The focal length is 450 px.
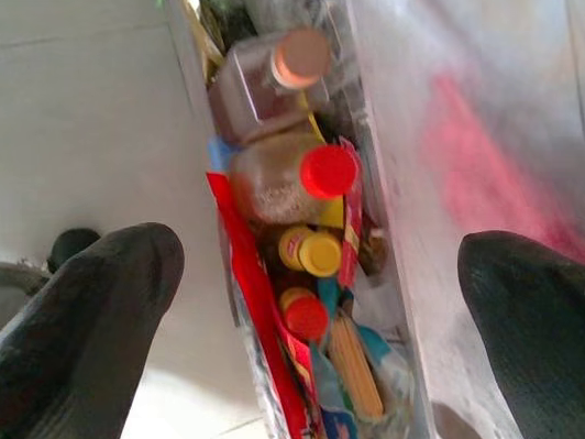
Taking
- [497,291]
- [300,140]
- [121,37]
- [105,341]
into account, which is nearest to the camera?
[105,341]

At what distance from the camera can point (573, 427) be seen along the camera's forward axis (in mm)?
69

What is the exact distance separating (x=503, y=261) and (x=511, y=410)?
0.027 metres

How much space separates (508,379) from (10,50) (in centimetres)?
69.6

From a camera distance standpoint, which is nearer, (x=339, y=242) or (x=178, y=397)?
(x=339, y=242)

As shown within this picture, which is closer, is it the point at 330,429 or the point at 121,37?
the point at 330,429

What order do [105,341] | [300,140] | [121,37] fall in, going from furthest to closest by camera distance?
[121,37]
[300,140]
[105,341]

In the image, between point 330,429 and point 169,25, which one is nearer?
point 330,429

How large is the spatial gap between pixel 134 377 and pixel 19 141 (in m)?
0.630

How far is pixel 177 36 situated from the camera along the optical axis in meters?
0.641

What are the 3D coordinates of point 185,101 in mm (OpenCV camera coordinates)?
(-160, -175, 654)

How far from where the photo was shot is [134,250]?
0.079 m

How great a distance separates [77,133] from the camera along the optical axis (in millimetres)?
609

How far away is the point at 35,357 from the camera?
0.182ft

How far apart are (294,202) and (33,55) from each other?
1.579ft

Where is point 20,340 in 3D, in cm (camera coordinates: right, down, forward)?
(-3.6, 1.6, 5.7)

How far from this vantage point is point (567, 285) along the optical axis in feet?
0.237

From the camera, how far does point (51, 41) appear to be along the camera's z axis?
23.29 inches

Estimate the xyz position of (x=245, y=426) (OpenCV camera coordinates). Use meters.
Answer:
(-0.076, 0.335, 0.716)

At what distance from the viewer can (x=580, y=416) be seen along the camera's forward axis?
0.068 meters

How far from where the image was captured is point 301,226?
35.8 cm

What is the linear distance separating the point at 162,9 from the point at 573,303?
68.9 cm
